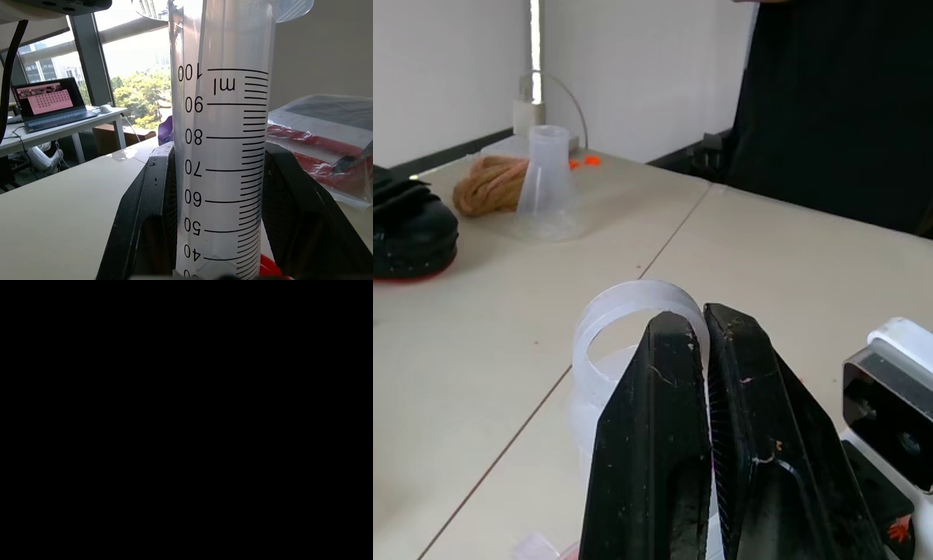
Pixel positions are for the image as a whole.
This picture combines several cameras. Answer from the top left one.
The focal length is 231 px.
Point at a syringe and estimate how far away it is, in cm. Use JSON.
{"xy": [224, 147], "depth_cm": 6.8}
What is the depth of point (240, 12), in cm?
6.3
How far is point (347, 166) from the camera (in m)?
0.297
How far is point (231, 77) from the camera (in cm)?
6.4
